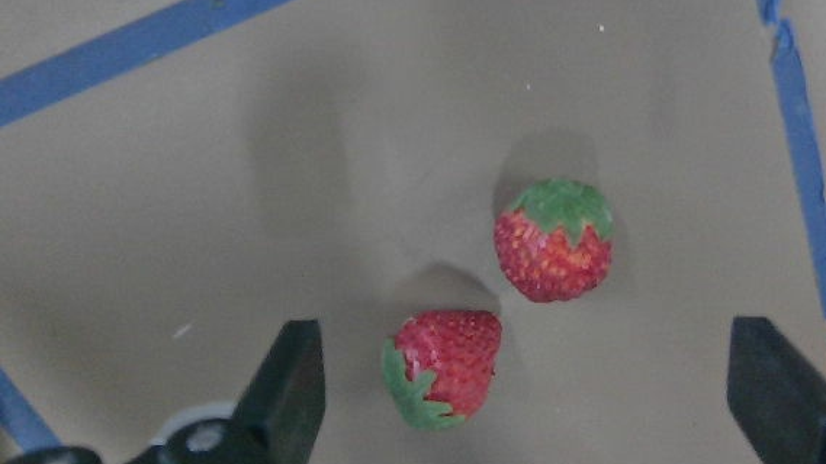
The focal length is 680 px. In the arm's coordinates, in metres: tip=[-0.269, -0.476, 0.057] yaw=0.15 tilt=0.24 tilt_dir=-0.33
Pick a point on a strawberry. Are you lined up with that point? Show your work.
Strawberry: pixel (437, 364)
Where the gripper would land: (487, 257)
Offset right in the picture ≈ -0.019 m
Offset up in the picture ≈ -0.015 m
Picture right, in the arm's axes = (cos(yaw), sin(yaw)) = (cos(0.15), sin(0.15)) = (0.989, 0.149)
Picture up, in the arm's axes = (-sin(yaw), cos(yaw)) = (-0.149, 0.989)
Move = offset right × picture right + offset up × picture up = -0.019 × (0.989, 0.149) + (-0.015) × (-0.149, 0.989) = (-0.017, -0.018) m
Target = tip + move = (-0.269, -0.476) + (-0.017, -0.018) = (-0.286, -0.494) m
Distance to move = √((-0.017)² + (-0.018)²) = 0.025 m
Lined up (within 0.02 m)? 0.025 ≥ 0.02, so no
